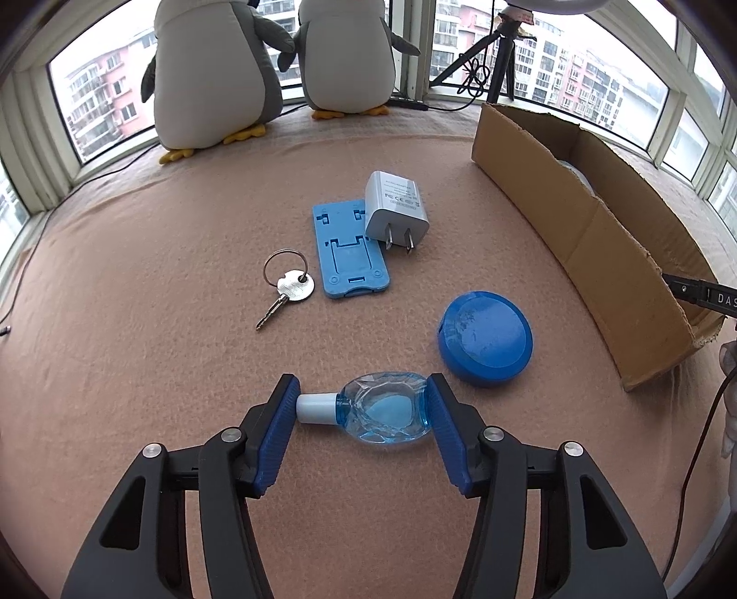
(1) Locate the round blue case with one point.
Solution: column 485, row 338
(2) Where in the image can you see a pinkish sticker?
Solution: Not visible
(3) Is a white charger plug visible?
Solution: Yes
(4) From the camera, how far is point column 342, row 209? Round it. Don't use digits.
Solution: Eighteen centimetres
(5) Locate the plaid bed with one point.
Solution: Not in the image
